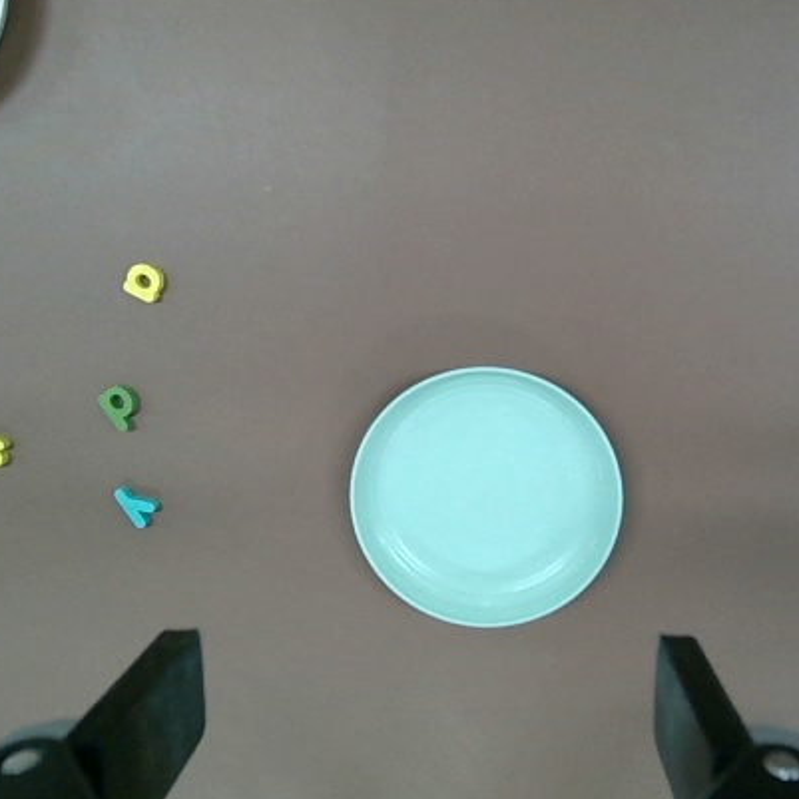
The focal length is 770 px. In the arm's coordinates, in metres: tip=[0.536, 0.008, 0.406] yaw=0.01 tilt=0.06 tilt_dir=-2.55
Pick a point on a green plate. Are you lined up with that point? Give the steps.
Green plate: at (487, 497)
Going straight down, the gripper lands at: (493, 374)
Offset right in the image ~ -0.007 m
Offset up in the image ~ -0.097 m
Image right, in the arm's axes = (cos(yaw), sin(yaw)) = (cos(0.01), sin(0.01)) = (1.000, 0.010)
Image up, in the arm's axes = (-sin(yaw), cos(yaw)) = (-0.010, 1.000)
Move = offset right * image right + offset up * image up = -0.007 * (1.000, 0.010) + (-0.097) * (-0.010, 1.000) = (-0.006, -0.097) m
Goal = tip + move = (0.536, 0.008) + (-0.006, -0.097) = (0.530, -0.089) m
Length of the move = sqrt((-0.006)**2 + (-0.097)**2) = 0.097 m
Lined up (within 0.02 m)? 0.097 >= 0.02, so no
